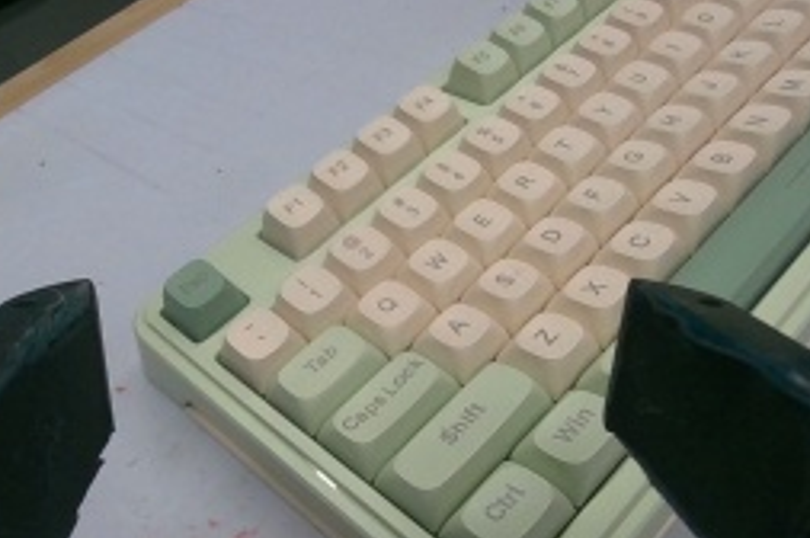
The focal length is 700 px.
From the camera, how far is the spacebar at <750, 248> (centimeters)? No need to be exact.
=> Approx. 16cm.
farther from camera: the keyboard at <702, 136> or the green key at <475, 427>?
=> The keyboard.
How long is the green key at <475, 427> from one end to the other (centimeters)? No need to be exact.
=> Approx. 4cm.
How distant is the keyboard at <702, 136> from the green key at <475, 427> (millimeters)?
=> Approx. 117mm.
